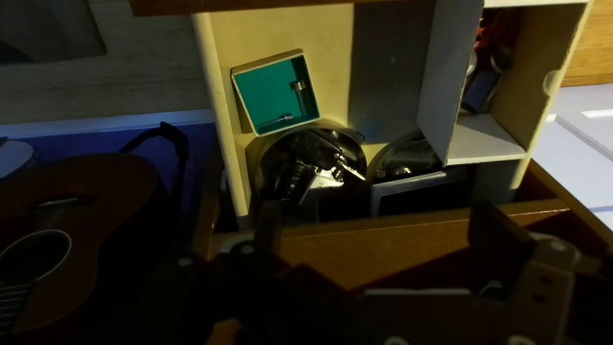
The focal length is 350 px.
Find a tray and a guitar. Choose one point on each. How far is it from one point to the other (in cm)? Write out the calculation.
Tray: at (271, 94), depth ≈ 35.0 cm
Guitar: at (119, 206), depth ≈ 70.8 cm
Gap across the image ≈ 37.3 cm
Depth gap = 70.8 − 35.0 = 35.8 cm
Total distance = √(gap across the image² + depth gap²) = √(37.3² + 35.8²) = 51.7 cm
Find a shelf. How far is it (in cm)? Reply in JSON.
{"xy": [345, 253], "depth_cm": 33.7}
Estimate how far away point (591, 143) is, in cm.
131.0
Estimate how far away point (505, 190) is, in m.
0.388
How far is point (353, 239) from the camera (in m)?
0.326
